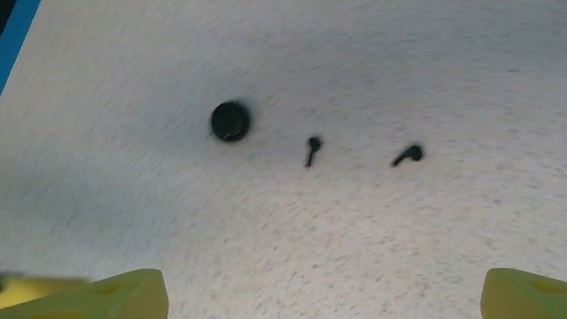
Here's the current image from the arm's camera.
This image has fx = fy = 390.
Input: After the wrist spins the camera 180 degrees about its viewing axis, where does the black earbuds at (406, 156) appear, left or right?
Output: left
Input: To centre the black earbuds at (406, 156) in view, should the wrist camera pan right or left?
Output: right
